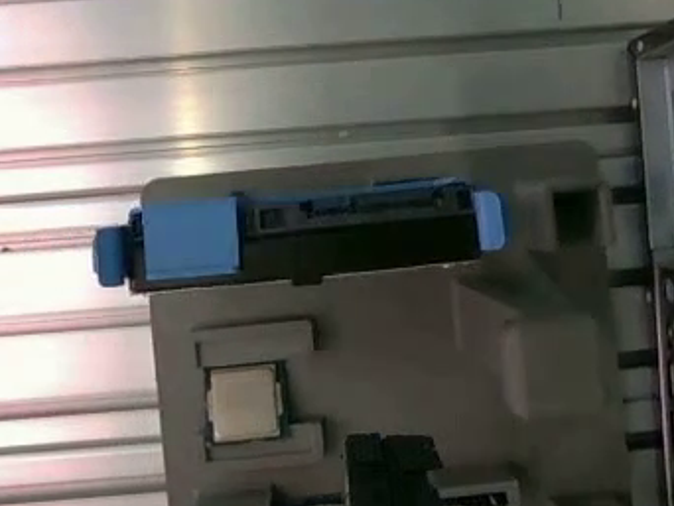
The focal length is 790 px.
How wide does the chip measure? Somewhere near 1.3 inches.
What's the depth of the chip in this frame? That's 14.1 inches.
